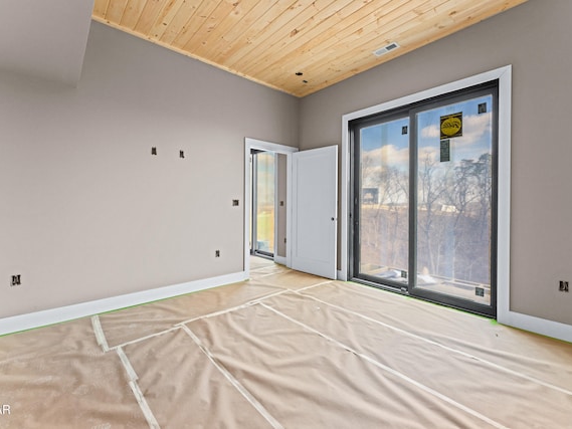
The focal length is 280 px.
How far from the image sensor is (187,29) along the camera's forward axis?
10.2 ft

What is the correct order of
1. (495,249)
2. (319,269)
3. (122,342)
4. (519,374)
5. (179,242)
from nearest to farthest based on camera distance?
1. (519,374)
2. (122,342)
3. (495,249)
4. (179,242)
5. (319,269)

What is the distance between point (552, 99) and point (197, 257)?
4.05m

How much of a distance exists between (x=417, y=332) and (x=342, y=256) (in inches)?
71.7

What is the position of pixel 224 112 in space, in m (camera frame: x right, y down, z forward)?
(-0.86, -1.44, 4.01)

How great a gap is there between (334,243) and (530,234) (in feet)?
7.59

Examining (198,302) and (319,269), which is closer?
(198,302)

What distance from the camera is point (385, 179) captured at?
155 inches

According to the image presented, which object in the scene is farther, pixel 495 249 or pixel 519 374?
pixel 495 249

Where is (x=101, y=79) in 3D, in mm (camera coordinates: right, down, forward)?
(-1955, -1425, 3023)

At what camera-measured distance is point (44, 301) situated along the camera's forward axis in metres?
2.73

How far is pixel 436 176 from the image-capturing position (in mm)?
3373

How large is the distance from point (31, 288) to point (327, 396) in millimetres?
2817

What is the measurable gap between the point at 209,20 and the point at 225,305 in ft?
9.95

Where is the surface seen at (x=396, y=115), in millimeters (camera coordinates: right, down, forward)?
(1473, -1324, 3781)

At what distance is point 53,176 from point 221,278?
222 cm

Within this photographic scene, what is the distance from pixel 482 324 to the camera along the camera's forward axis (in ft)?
9.01

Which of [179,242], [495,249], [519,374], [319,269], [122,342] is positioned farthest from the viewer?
[319,269]

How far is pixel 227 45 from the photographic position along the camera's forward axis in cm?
341

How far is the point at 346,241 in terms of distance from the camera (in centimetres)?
428

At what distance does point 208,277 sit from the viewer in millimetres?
3865

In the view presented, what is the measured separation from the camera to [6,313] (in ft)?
8.37
